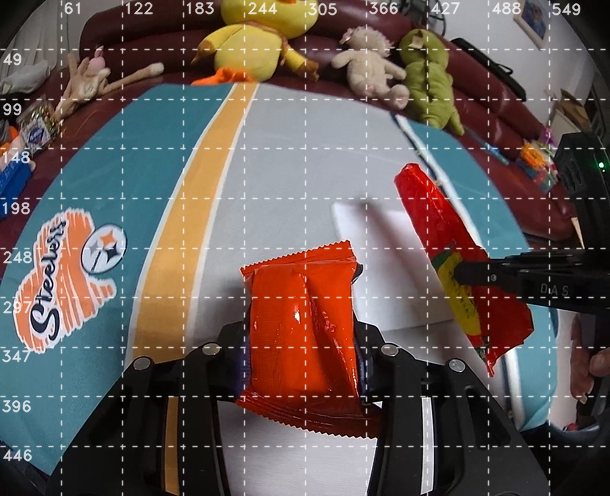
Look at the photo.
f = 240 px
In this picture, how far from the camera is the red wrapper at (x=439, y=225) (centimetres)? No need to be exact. 17
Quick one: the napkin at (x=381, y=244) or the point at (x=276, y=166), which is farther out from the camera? point at (x=276, y=166)
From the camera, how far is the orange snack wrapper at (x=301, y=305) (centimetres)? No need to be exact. 9
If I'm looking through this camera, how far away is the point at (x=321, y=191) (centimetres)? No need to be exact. 25
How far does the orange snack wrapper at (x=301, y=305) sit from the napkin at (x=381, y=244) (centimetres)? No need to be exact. 16
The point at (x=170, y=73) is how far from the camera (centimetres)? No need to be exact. 58
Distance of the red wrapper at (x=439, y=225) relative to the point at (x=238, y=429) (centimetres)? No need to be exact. 22
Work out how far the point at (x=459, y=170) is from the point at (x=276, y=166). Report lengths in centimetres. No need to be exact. 39
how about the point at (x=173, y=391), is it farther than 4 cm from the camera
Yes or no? yes
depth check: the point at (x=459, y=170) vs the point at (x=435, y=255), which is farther point at (x=459, y=170)
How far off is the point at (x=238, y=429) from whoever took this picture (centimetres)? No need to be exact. 12
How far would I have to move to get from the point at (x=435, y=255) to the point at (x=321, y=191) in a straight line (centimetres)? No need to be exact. 14
